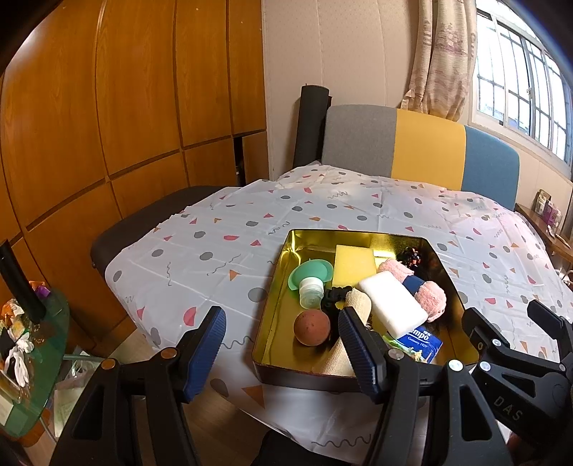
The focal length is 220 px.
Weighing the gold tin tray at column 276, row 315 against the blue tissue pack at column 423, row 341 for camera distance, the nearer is the blue tissue pack.
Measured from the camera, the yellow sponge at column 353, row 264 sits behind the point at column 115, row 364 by 11.0 inches.
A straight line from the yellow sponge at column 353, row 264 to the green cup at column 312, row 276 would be 2.9 inches long.
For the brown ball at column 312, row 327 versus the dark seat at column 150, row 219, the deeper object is the dark seat.
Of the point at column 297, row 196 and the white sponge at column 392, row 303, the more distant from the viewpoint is the point at column 297, row 196.
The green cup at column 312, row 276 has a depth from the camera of 12.7 inches.
